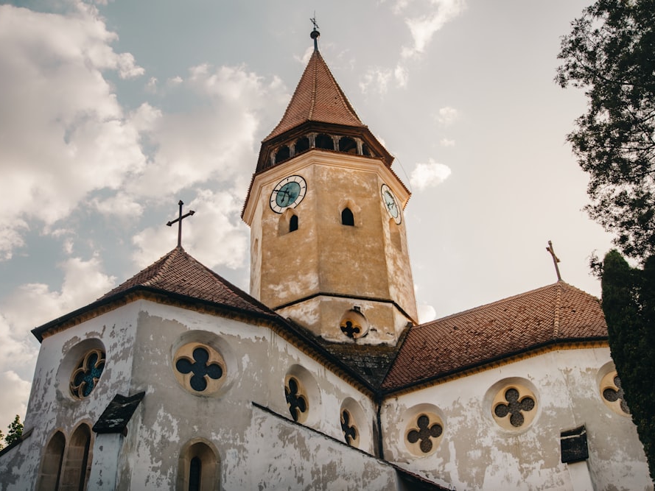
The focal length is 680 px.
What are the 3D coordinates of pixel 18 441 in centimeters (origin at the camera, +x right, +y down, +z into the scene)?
(-597, 379, 1304)

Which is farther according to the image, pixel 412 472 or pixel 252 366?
pixel 412 472

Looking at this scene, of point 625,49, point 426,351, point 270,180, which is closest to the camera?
point 625,49

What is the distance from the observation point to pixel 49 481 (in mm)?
12289

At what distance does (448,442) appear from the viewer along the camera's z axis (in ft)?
54.4

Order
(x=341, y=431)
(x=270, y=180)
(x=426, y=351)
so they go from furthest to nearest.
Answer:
(x=270, y=180), (x=426, y=351), (x=341, y=431)

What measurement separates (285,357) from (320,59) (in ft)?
60.4

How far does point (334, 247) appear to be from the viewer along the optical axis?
70.7 ft

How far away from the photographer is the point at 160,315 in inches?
524

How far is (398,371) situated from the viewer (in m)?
18.9

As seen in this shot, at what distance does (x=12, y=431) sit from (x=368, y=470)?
15.5 meters

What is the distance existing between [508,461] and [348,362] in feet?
17.3

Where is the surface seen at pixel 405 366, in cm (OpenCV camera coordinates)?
(217, 338, 1899)

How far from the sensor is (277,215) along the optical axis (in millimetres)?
23046

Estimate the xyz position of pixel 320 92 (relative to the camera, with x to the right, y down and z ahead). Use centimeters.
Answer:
(-30, -610, 2712)

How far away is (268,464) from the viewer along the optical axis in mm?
12783

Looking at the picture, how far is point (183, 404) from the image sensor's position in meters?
12.5

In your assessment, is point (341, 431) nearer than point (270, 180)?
Yes

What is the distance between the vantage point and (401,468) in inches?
596

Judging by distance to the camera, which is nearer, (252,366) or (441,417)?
(252,366)

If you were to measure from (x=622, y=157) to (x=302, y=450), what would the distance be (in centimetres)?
793

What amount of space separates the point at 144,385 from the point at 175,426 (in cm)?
93

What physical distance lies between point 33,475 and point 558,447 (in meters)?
10.7
